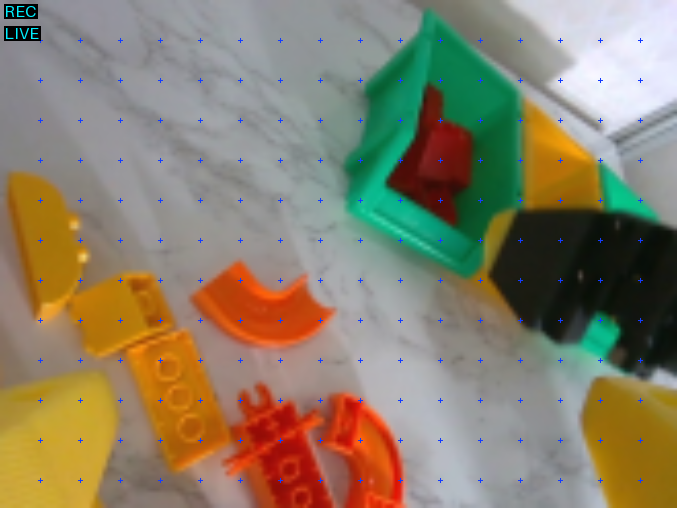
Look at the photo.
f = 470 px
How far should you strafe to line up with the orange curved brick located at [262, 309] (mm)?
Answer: Left by 52 mm
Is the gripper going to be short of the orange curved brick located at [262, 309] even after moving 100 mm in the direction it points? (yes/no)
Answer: Yes
